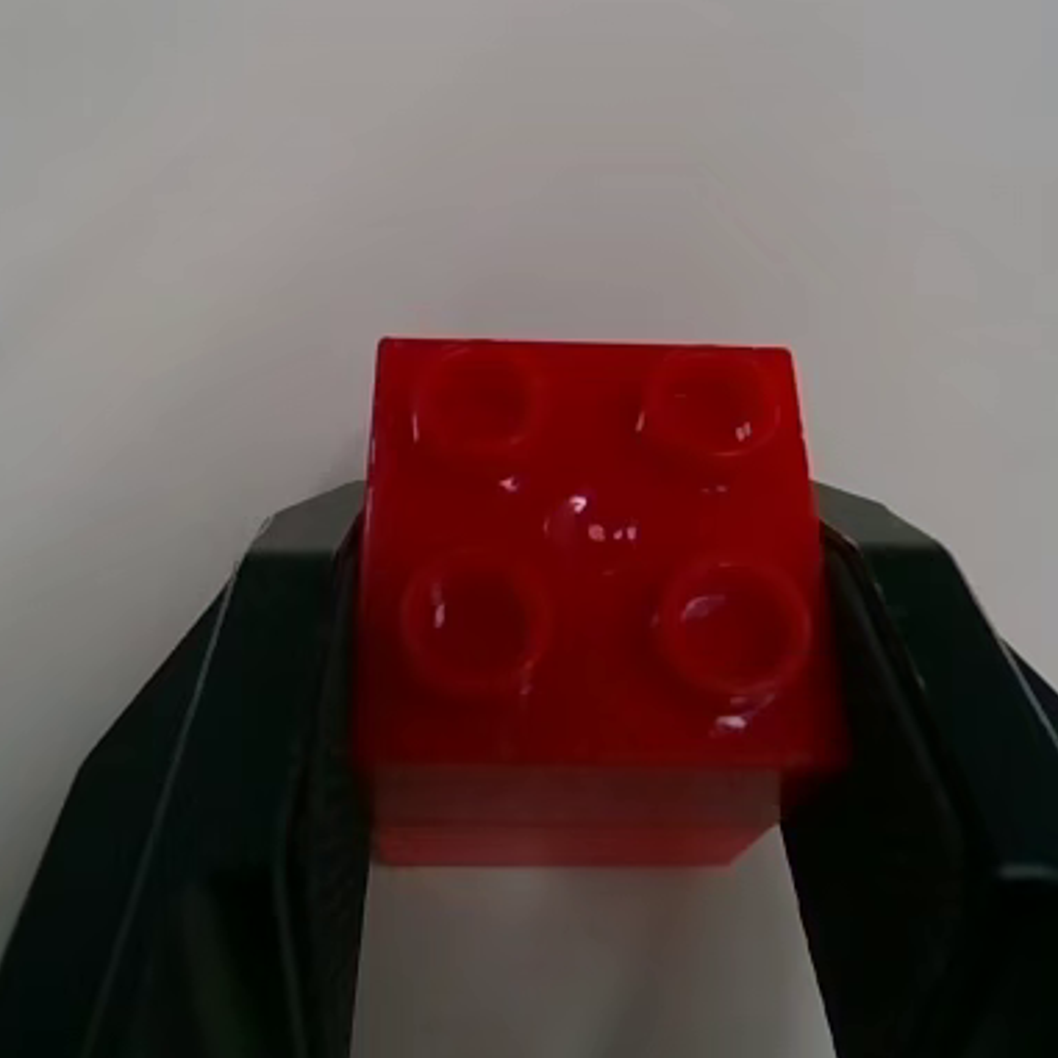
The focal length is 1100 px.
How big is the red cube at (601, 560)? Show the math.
True size ≈ 4.1 cm
Endpoints: (601, 345), (601, 862)
Size in the image = 862 - 345 = 517 px
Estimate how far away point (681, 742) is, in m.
0.069
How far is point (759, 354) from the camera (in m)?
0.079
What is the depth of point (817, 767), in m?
0.069
